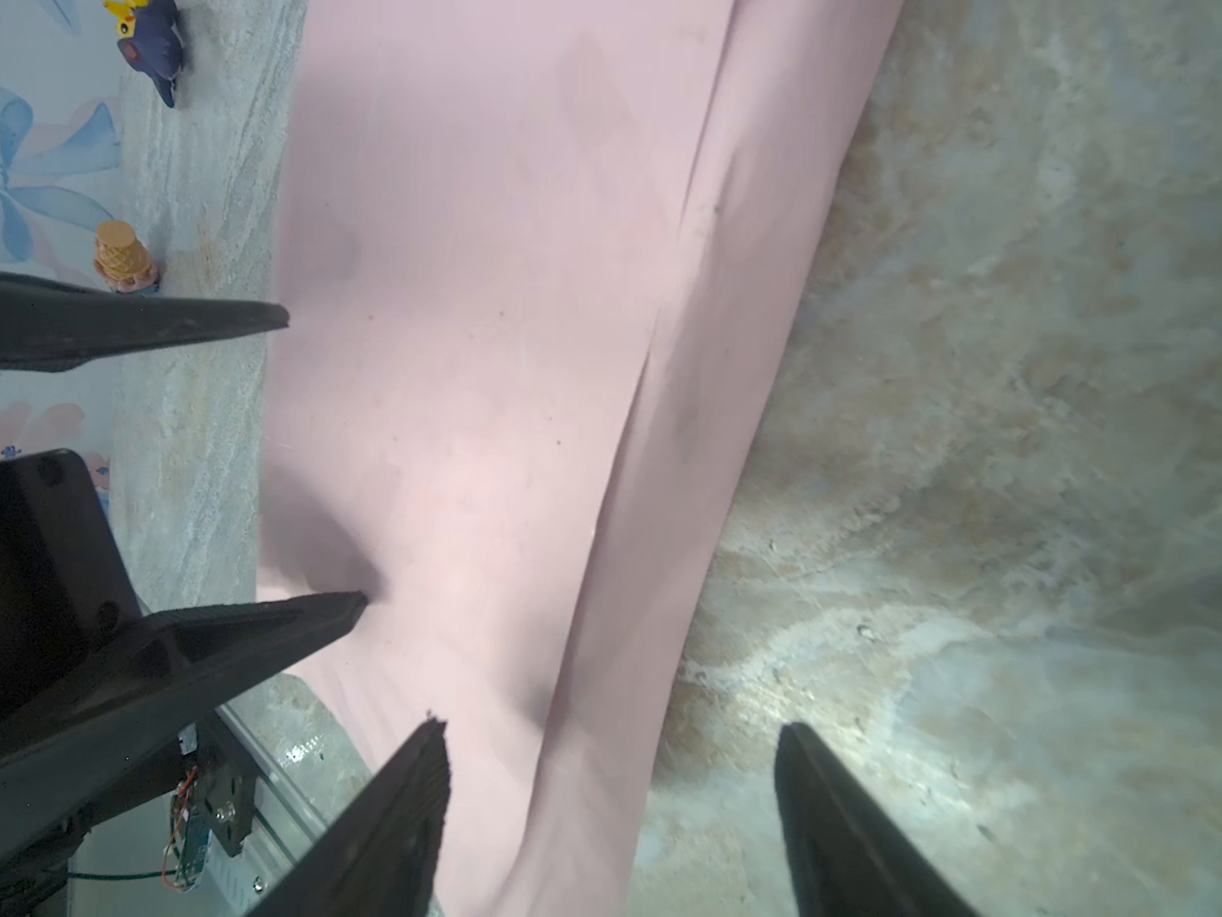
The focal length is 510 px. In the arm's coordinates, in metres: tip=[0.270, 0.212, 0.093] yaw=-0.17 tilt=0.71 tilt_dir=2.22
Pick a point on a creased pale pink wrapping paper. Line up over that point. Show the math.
Creased pale pink wrapping paper: pixel (557, 186)
Where the gripper would land: (759, 629)
Offset right in the image ≈ -0.015 m
Offset up in the image ≈ 0.101 m
Image right, in the arm's axes = (cos(yaw), sin(yaw)) = (cos(-0.17), sin(-0.17)) = (0.986, -0.169)
Image up, in the arm's axes = (-sin(yaw), cos(yaw)) = (0.169, 0.986)
Move = offset right × image right + offset up × image up = -0.015 × (0.986, -0.169) + 0.101 × (0.169, 0.986) = (0.002, 0.102) m
Goal = tip + move = (0.270, 0.212) + (0.002, 0.102) = (0.272, 0.314) m
Length of the move = √(0.002² + 0.102²) = 0.102 m
Already lined up (within 0.02 m)? 0.102 ≥ 0.02, so no
